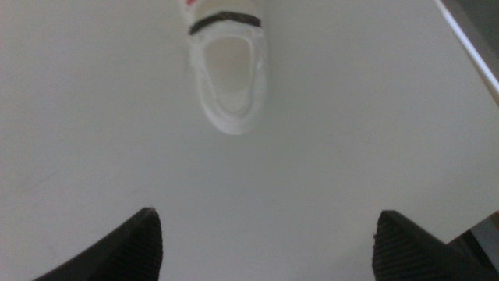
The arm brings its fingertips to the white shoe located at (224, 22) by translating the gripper 0.021 m to the left, 0.064 m up and 0.096 m forward.
